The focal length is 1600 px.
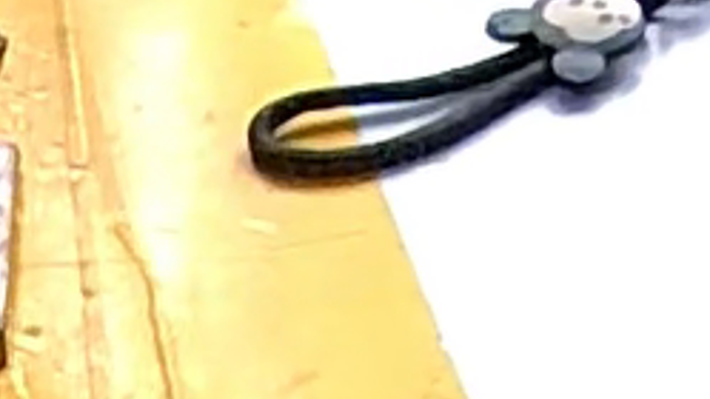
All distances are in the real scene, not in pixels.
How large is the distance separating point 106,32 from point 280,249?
89mm

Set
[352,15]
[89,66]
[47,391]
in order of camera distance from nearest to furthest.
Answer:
[47,391]
[89,66]
[352,15]

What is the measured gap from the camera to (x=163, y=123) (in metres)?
0.291

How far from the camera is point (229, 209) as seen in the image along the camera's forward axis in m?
0.265

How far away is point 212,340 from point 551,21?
0.098m

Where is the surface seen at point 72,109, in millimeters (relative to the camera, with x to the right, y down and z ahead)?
(-52, -17, 296)

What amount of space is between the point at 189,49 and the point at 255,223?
0.063m

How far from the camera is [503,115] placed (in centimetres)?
28.3

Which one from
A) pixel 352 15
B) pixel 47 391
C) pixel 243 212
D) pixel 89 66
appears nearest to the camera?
pixel 47 391

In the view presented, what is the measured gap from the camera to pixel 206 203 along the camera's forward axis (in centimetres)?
26.6

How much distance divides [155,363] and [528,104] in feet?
0.290

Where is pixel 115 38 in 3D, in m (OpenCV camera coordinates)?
(-0.048, -0.032, 0.321)

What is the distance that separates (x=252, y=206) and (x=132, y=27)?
77 mm

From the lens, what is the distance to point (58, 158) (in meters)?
0.282

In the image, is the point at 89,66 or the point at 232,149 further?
the point at 89,66

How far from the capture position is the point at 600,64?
288 mm

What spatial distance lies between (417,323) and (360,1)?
0.128 metres

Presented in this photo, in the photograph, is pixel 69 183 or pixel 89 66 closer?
pixel 69 183

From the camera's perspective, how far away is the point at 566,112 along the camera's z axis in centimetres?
28.4

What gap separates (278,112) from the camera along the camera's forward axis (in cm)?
28.2

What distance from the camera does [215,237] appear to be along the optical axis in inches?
10.21

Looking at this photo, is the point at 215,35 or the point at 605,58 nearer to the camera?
the point at 605,58

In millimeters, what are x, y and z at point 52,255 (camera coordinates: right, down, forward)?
(-48, 9, 257)
